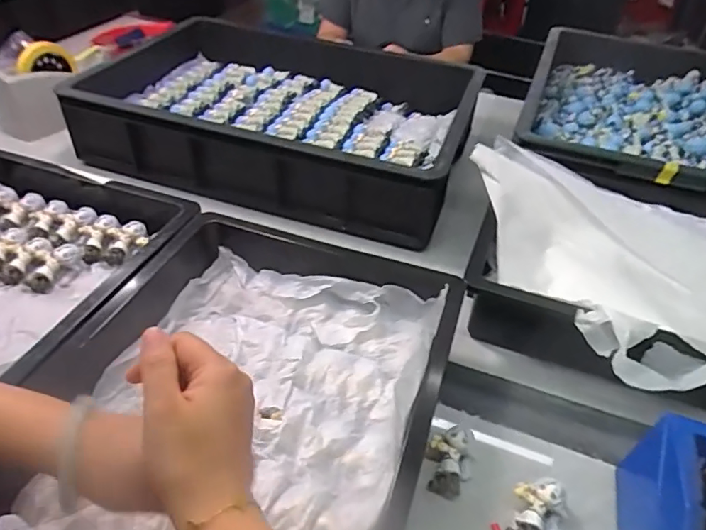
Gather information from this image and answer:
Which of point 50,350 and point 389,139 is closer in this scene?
point 50,350

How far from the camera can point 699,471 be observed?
37.1 centimetres

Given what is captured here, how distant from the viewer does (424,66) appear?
3.034ft

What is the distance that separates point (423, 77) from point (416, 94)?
0.03m

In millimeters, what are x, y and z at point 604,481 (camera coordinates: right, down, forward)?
(229, 197, 467)

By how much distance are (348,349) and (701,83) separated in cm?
95.3

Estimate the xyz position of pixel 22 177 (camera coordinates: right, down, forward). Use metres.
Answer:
(-0.402, -0.107, 0.628)

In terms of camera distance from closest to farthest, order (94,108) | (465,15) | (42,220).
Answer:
(42,220), (94,108), (465,15)

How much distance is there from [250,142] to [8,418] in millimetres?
448

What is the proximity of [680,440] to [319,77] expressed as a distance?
0.82m

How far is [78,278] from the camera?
567 mm

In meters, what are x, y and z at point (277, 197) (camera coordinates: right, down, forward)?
(-0.109, -0.097, 0.743)

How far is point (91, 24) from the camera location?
3.461 feet

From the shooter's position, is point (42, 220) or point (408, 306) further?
point (42, 220)

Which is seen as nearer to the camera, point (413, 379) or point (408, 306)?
point (413, 379)

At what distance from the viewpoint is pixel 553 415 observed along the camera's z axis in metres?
0.52

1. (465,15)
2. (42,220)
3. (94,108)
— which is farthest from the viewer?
(465,15)

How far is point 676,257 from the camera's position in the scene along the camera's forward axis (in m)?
0.64

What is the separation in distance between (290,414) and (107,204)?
351 millimetres

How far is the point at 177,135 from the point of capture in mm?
685

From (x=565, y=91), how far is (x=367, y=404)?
823 millimetres

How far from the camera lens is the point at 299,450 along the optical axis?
0.43 meters

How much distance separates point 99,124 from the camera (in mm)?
714
